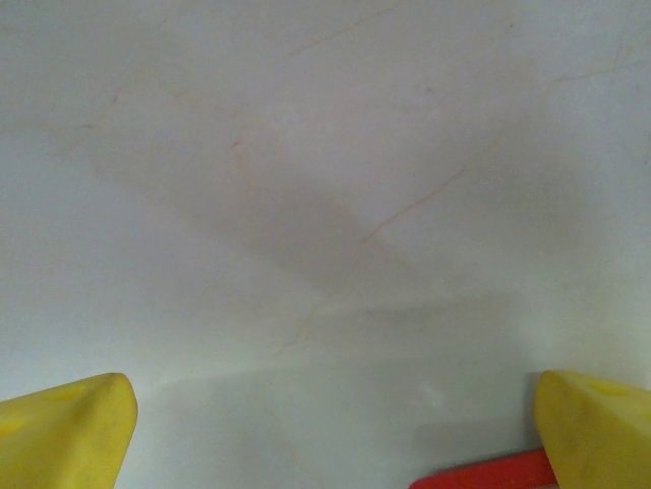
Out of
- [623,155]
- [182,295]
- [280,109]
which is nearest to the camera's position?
[623,155]

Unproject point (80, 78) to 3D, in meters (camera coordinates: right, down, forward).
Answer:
(-0.075, -0.050, 0.121)

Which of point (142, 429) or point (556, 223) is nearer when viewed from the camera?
point (556, 223)

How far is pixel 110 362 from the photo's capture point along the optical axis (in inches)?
5.46

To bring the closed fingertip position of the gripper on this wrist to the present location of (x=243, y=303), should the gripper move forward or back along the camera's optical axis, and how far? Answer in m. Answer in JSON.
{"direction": "forward", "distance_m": 0.024}

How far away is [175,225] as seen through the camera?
0.120 meters

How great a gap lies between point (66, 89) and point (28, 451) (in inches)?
4.17

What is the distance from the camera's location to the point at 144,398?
0.449ft

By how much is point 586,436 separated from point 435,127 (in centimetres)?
7.0

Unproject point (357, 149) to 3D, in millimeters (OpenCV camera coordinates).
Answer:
(8, -23, 99)

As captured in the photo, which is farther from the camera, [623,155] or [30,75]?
[30,75]

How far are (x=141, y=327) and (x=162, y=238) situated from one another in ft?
0.106

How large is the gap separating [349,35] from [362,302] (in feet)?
0.217

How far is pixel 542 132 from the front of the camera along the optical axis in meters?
0.086

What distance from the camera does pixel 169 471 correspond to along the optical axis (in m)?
0.140

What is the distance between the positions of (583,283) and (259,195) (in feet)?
0.269

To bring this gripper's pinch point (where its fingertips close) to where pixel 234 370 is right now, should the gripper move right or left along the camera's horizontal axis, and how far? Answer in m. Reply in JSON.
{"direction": "left", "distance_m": 0.030}

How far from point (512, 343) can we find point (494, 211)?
3.3 centimetres

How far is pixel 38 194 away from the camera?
0.442 feet

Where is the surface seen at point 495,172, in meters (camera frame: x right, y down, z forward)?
(0.039, -0.016, 0.091)

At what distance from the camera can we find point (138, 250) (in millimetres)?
126

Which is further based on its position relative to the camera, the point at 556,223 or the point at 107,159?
the point at 107,159

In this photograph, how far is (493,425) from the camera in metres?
0.102

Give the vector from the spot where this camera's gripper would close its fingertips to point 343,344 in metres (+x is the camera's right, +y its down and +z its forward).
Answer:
(0.003, -0.007, 0.017)

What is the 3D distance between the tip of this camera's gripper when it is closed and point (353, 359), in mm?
18

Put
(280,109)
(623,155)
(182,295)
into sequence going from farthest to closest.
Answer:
(182,295), (280,109), (623,155)

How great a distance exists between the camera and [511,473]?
97mm
